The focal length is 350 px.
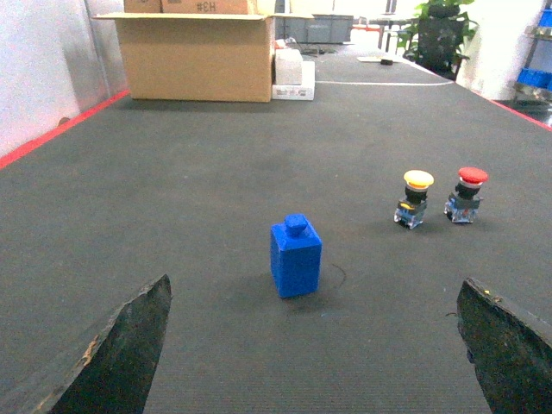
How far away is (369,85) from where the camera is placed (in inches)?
54.35

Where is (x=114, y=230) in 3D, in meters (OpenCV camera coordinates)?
(-0.241, 0.022, 0.500)

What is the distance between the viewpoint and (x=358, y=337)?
0.35 metres

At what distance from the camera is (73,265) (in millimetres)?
435

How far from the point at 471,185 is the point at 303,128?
1.659 feet

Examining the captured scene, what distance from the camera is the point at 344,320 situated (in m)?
0.36

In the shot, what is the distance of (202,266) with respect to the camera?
434mm

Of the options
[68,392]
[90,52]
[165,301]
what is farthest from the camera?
[90,52]

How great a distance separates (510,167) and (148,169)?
2.419 feet

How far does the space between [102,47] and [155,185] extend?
2.610 ft

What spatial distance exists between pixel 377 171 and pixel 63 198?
1.860ft

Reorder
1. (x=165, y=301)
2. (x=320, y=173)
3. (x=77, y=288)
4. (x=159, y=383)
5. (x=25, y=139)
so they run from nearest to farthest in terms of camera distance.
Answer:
1. (x=165, y=301)
2. (x=159, y=383)
3. (x=77, y=288)
4. (x=320, y=173)
5. (x=25, y=139)

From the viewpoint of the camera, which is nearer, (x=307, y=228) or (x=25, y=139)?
(x=307, y=228)

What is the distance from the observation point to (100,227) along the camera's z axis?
509 millimetres

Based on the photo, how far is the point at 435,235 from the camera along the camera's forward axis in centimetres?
49.4

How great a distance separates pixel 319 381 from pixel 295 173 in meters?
0.43

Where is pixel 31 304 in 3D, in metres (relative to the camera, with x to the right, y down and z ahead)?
(-0.273, 0.098, 0.379)

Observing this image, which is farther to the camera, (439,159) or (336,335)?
(439,159)

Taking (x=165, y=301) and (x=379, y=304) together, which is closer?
(x=165, y=301)

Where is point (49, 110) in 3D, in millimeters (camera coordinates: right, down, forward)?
(-594, -267, 887)

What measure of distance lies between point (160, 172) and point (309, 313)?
0.44 meters

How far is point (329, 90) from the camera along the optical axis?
1306mm

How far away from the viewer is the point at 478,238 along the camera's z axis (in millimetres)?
487
